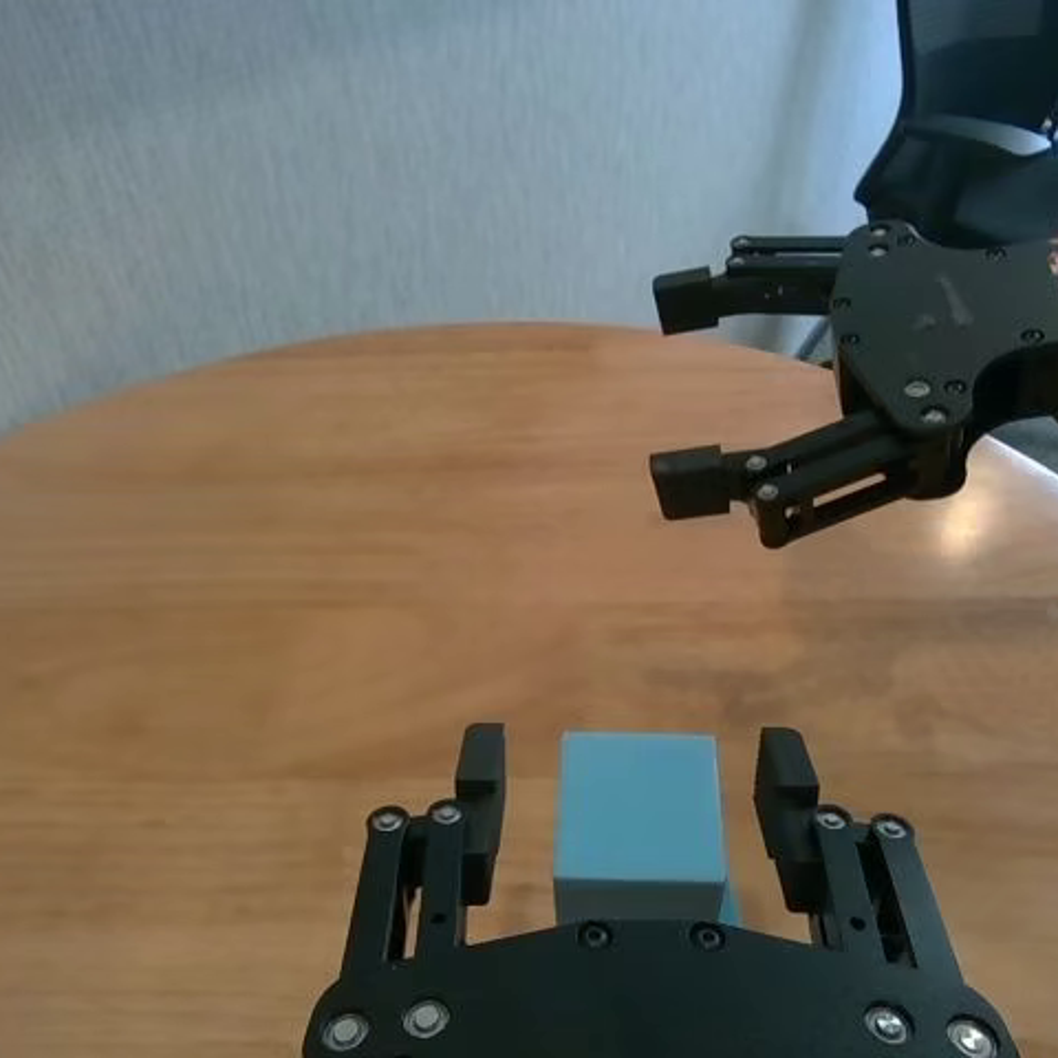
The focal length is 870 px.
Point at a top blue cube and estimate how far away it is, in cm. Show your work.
Location: (638, 827)
Opposite edges: (556, 827), (724, 827)
Size in pixels = 724 - 556 = 168 px
Actual size: about 2.9 cm
Depth = focal length * actual size / size in pixels = 870 * 2.9 / 168 = 15.0 cm
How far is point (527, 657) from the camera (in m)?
0.30
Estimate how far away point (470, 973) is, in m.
0.10
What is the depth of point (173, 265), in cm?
48.6
